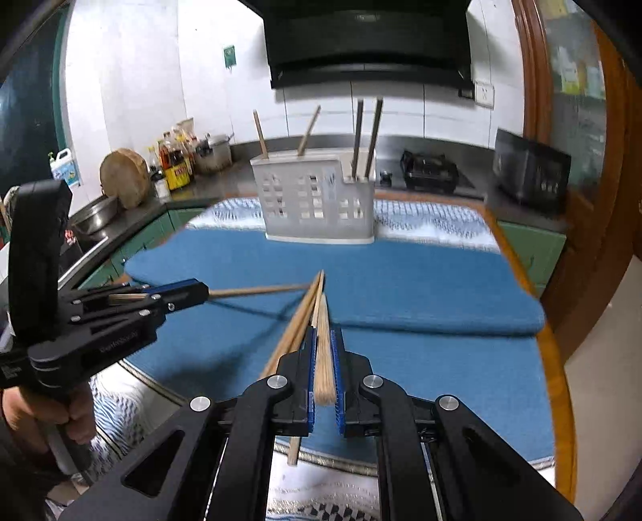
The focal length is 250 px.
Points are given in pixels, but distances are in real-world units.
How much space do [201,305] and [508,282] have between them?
0.440 metres

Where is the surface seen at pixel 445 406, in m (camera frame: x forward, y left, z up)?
(0.060, -0.038, -0.041)

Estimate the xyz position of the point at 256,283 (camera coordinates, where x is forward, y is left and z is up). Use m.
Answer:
(0.338, 0.089, -0.014)

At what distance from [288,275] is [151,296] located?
216 mm

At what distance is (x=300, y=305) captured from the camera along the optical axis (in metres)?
0.293

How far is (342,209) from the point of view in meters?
0.367

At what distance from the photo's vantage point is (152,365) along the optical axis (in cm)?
23.7

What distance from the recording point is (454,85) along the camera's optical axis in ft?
2.273

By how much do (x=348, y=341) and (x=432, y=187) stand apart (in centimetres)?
64.3

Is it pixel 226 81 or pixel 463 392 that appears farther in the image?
pixel 226 81

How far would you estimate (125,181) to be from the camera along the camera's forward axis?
0.806m

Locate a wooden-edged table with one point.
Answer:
(556, 361)

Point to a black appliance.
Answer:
(532, 176)

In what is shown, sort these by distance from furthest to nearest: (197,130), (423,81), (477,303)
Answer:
(197,130), (423,81), (477,303)

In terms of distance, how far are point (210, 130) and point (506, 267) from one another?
4.862 feet

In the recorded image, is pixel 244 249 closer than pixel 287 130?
Yes

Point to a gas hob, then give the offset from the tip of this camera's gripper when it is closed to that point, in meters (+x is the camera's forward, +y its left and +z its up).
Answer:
[431, 174], offset (0.632, -0.395, 0.383)

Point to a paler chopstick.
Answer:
(324, 353)

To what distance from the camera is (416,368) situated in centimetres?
21.8

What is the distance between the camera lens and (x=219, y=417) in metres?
0.064

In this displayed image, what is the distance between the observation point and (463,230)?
40.5 cm
